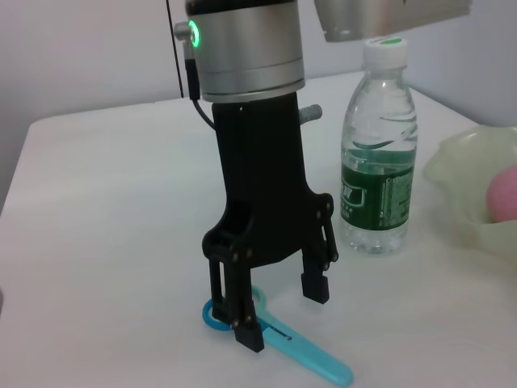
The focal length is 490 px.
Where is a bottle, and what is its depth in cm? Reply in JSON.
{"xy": [380, 139], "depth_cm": 37.6}
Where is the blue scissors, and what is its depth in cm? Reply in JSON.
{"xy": [277, 335], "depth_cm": 34.5}
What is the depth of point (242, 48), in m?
0.25
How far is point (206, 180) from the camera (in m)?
0.57
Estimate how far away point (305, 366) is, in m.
0.33
